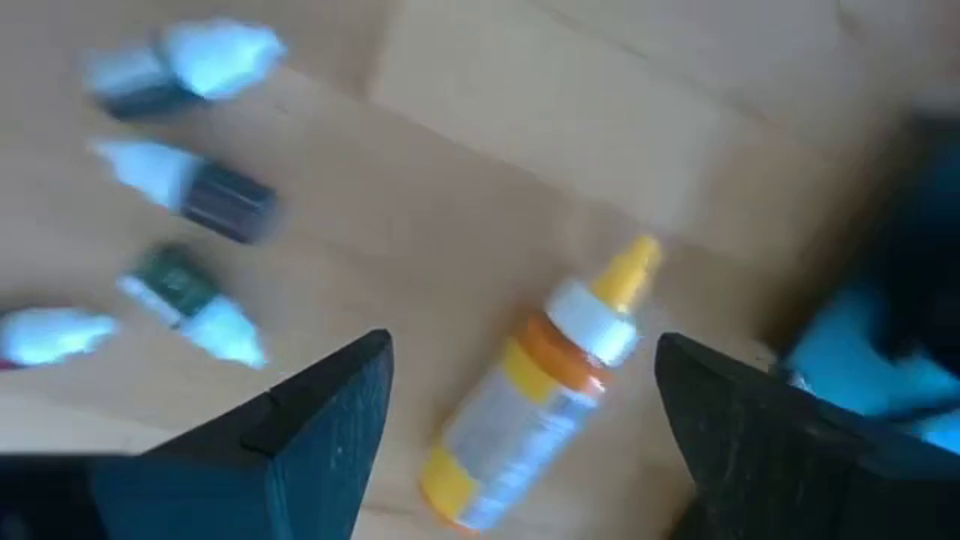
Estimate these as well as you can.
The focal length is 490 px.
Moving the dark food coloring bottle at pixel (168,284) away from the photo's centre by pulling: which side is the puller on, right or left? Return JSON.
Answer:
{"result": "left"}
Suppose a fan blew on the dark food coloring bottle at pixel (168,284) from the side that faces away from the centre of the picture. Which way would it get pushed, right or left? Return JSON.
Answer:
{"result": "right"}
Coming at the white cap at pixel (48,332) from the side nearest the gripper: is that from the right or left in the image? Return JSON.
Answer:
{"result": "right"}
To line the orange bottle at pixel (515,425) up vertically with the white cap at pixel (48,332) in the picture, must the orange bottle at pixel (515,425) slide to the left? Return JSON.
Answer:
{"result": "yes"}
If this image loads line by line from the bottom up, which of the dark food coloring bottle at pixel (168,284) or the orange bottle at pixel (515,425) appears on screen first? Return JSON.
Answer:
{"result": "the orange bottle"}
